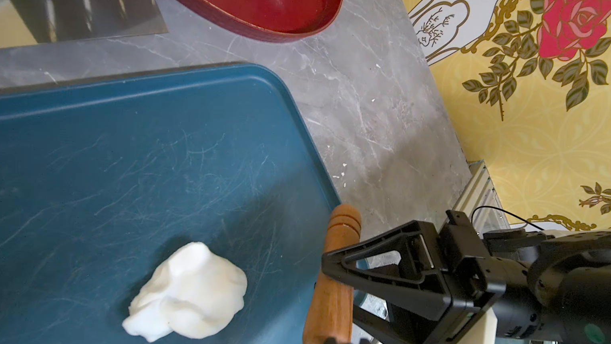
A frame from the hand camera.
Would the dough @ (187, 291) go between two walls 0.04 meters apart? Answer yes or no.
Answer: no
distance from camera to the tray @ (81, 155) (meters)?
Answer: I'd say 0.183 meters.
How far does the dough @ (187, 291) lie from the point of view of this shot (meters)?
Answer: 0.192 meters.
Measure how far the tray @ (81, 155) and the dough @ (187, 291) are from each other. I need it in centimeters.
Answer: roughly 11.2 centimeters
